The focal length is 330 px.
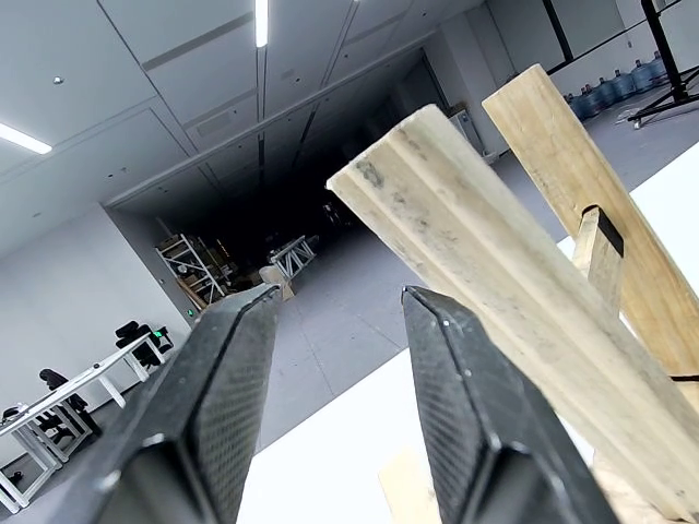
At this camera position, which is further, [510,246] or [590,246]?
[590,246]

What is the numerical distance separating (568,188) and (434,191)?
14.2 centimetres

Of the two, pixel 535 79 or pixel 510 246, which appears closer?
pixel 510 246

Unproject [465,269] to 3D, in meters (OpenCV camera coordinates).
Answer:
(0.041, -0.004, 0.118)

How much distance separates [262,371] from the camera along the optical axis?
84 mm

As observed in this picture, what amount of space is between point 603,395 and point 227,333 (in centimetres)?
14.4

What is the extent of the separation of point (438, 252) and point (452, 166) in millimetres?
29

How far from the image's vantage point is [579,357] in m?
0.125

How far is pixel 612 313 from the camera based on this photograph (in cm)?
13.0

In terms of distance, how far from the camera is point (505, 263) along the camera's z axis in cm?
11.5

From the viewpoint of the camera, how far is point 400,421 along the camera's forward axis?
34.8cm

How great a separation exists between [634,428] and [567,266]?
0.076m

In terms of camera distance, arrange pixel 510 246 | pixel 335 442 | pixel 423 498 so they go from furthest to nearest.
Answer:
pixel 335 442 → pixel 423 498 → pixel 510 246

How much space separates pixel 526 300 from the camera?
119 millimetres

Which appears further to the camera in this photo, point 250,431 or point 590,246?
point 590,246

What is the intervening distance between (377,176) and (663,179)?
0.653 meters

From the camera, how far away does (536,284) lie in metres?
0.117

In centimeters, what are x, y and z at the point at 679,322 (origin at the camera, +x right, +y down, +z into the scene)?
(19.9, 2.6, 19.9)

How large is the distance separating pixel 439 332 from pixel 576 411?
0.109 meters

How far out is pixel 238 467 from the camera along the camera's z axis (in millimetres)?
70

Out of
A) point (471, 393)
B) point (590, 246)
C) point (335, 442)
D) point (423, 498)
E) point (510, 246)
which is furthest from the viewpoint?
point (335, 442)

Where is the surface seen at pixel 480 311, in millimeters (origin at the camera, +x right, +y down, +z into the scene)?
(48, 12, 124)

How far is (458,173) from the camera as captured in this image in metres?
0.107
